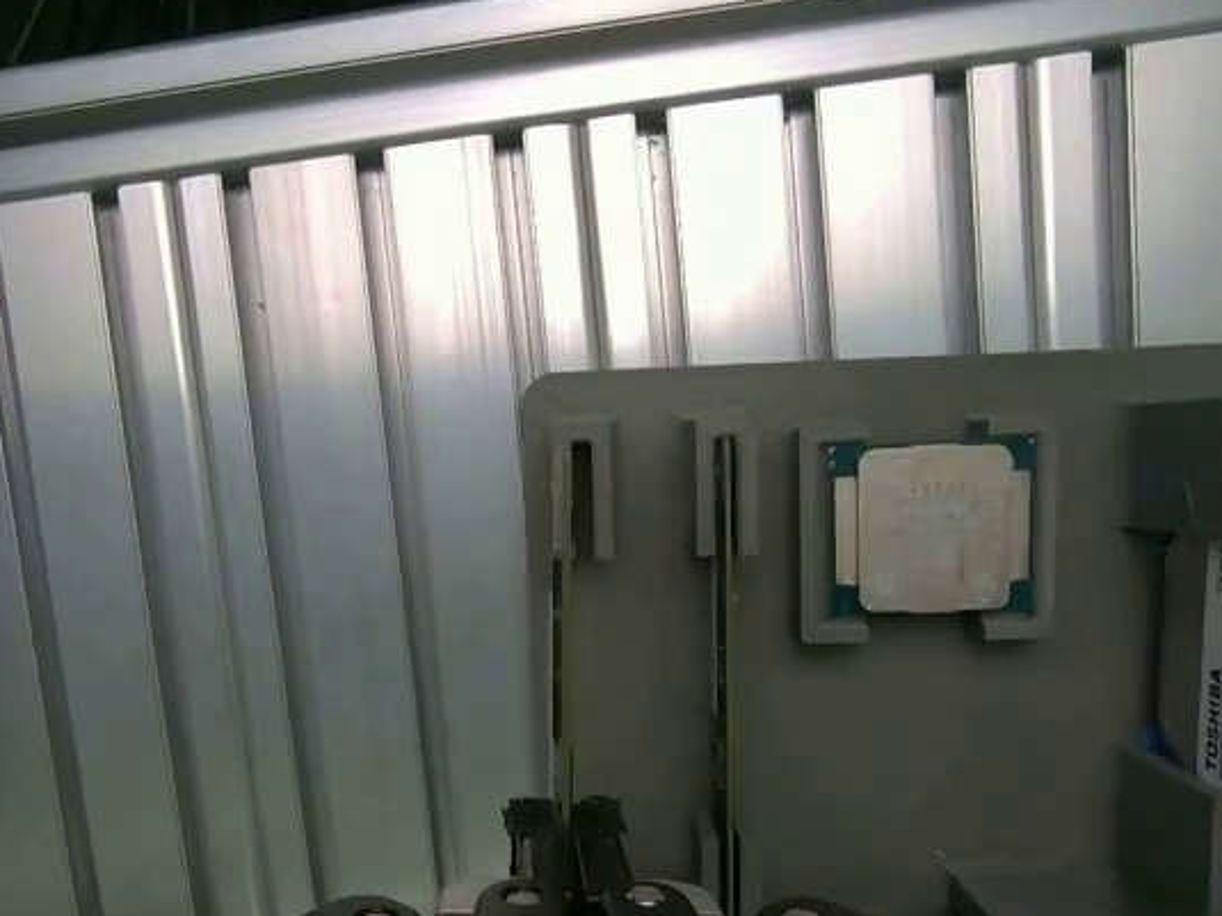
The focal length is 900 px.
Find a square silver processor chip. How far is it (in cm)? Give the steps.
Location: (935, 503)
Edge pixels: (941, 446), (941, 611)
Apparent size = 611 − 446 = 165 px
Actual size ≈ 4.2 cm
Distance = focal length × actual size ÷ apparent size = 900 × 4.2 ÷ 165 = 22.9 cm
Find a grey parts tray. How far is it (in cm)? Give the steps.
Location: (896, 743)
Edge pixels: (537, 659), (1153, 634)
Apparent size = √((1153 − 537)² + (659 − 634)²) = 617 px
Actual size ≈ 16.6 cm
Distance = focal length × actual size ÷ apparent size = 900 × 16.6 ÷ 617 = 24.2 cm
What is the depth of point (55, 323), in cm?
26.9
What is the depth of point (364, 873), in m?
0.276
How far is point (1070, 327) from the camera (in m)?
0.240
